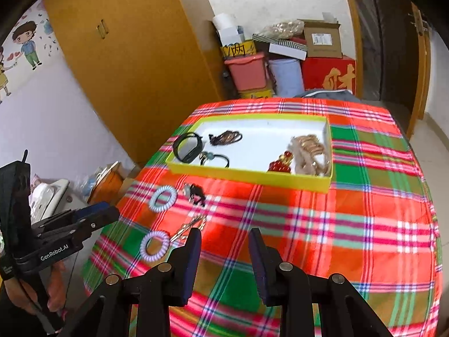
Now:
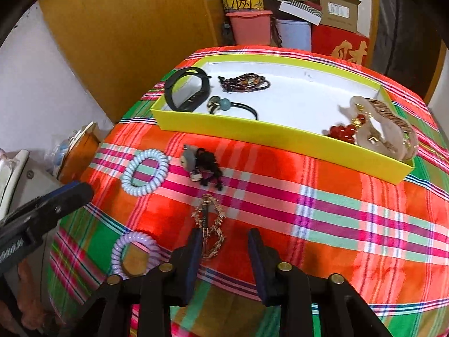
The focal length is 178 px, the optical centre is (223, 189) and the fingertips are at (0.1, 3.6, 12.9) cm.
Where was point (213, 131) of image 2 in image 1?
[202, 174]
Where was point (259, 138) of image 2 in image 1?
[228, 176]
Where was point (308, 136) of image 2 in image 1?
[254, 173]
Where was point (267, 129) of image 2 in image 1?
[231, 172]
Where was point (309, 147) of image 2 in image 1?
[256, 179]
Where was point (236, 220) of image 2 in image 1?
[210, 222]
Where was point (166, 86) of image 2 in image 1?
[174, 145]
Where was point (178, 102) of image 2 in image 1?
[182, 156]
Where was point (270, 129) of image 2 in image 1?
[233, 171]
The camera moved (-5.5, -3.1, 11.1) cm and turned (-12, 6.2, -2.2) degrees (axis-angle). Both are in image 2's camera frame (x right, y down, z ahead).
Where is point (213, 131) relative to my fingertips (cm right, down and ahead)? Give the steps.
Match in image 1: (202, 174)
Lens distortion: small
Corrected for the turn = (202, 174) rotated by (12, -6.2, 2.2) degrees = (182, 133)
Shift in x = 182 − 213 = -31 px
Pixels from centre = 182 − 223 = -41 px
Depth = (focal length × move right − pixels from centre × move ahead) ÷ shift = (178 × (-5.5) − (-41) × 11.1) ÷ (-31) = (-979 − (-455.1)) ÷ (-31) = -523.9 ÷ (-31) = 16.9 cm
Right of the camera = (x − centre x) × depth ÷ focal length = (213 − 223) × 16.9 ÷ 178 = -0.9 cm
Down from the camera = (y − centre y) × depth ÷ focal length = (131 − 189) × 16.9 ÷ 178 = -5.5 cm
Offset = (right, down, depth) − fingertips = (-0.9, -5.5, 16.9) − (0.1, 3.6, 12.9) = (-1.0, -9.1, 4.0) cm
Between the fingers? no
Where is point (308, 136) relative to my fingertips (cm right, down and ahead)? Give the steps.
Match in image 1: (254, 173)
Lens distortion: too large to triangulate
Estimated depth ≈ 12.5 cm
Right of the camera ≈ 6.7 cm
Down from the camera ≈ -4.2 cm
Offset = (right, down, depth) − fingertips = (6.7, -4.2, 12.5) − (0.1, 3.6, 12.9) = (6.6, -7.8, -0.4) cm
Between the fingers? no
